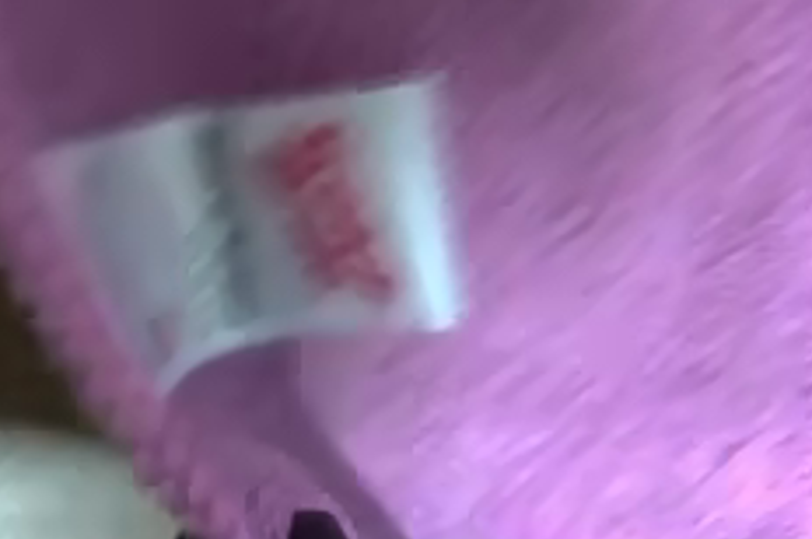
In this image, is the white tag at 257,211 narrower than 3.3cm?
Yes
How big is the white tag at 257,211 along its longest side? Tell me briefly.
That's around 3.4cm.
What distance separates the white tag at 257,211 from the camera? Tell me briefly.
Somewhere near 10.8cm.
